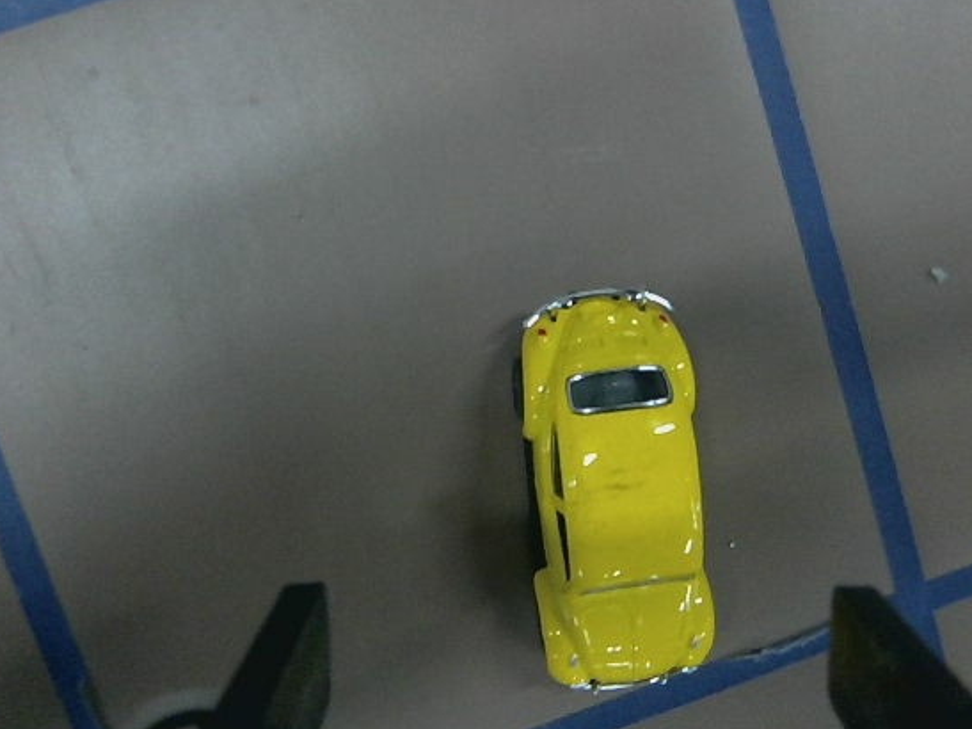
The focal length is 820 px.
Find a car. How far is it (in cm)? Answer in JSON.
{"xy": [603, 383], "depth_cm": 20.8}
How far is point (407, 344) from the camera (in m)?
0.233
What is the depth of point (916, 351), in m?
0.245
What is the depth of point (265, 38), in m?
0.222
